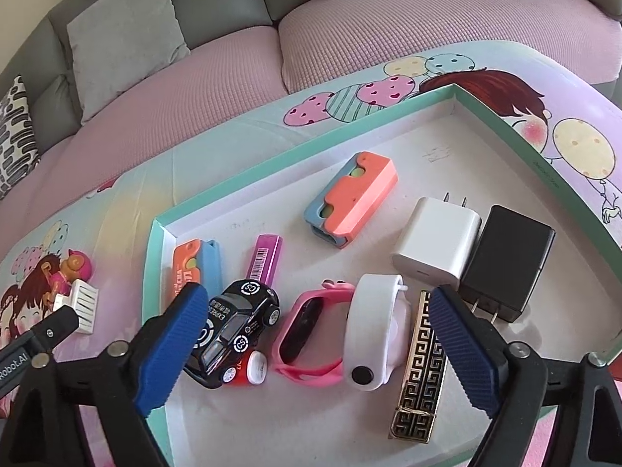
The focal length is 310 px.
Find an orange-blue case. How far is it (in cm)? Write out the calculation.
Position in the image: (353, 192)
Endpoints: (319, 235), (386, 157)
Size in pixels = √((386 − 319)² + (235 − 157)²) = 103 px
True size ≈ 7.3 cm
Depth = focal length × true size / size in pixels = 310 × 7.3 / 103 = 22.0 cm
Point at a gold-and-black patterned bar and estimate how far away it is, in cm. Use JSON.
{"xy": [419, 377], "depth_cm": 12.5}
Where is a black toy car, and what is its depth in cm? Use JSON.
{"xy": [230, 327], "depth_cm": 15.0}
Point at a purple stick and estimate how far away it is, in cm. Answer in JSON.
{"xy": [265, 256], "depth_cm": 20.7}
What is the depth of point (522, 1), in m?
0.403
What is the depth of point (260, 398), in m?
0.156
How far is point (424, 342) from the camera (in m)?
0.136
